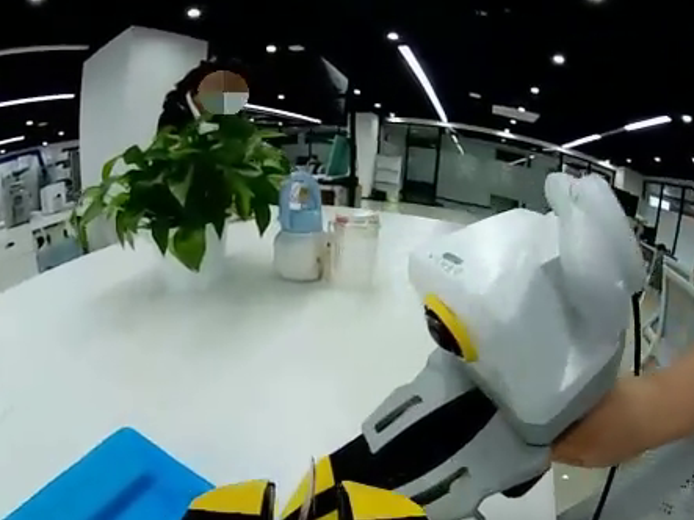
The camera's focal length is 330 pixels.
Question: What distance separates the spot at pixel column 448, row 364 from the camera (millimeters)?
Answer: 153 mm

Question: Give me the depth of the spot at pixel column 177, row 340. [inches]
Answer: 15.9 in

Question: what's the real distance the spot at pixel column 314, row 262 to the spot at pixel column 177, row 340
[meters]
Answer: 0.296 m

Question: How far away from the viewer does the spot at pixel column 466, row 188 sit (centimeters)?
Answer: 558.8 cm

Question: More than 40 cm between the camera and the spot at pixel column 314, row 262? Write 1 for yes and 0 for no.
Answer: 1

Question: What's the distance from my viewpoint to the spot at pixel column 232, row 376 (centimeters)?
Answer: 34.5 cm

